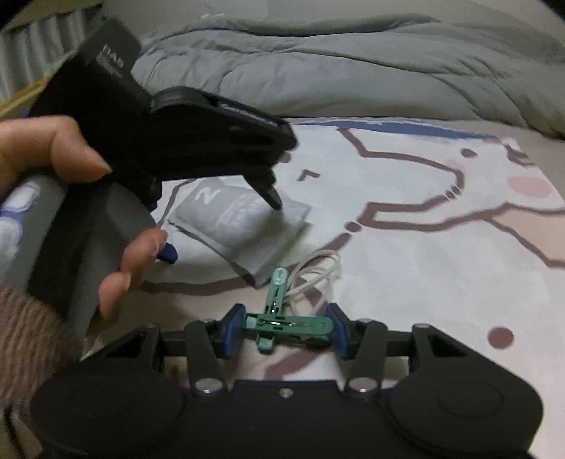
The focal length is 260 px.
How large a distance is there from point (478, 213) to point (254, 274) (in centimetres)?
21.5

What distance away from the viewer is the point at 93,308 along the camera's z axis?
0.09 m

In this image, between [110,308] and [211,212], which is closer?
[110,308]

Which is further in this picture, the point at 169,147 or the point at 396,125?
the point at 396,125

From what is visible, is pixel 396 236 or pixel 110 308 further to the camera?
pixel 396 236

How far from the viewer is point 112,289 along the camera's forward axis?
0.313ft

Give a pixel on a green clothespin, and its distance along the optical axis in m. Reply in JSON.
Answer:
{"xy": [288, 323], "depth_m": 0.132}

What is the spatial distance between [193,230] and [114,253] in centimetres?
13.6

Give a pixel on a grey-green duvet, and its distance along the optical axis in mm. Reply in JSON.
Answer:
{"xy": [335, 67], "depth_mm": 442}

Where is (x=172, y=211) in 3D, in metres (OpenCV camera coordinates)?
(-0.133, -0.039, 0.281)

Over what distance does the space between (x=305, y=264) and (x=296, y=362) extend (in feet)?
0.26

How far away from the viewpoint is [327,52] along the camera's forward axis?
454mm

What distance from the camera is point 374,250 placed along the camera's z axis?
0.20 meters

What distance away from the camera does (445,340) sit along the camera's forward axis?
0.244 ft

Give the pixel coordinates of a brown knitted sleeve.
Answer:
(32,318)

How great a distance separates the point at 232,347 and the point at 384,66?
0.57m

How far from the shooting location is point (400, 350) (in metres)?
0.09

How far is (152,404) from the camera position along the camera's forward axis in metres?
0.04

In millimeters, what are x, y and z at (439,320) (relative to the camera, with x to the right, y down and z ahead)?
(97, 48, 145)

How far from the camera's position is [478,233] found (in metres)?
0.19
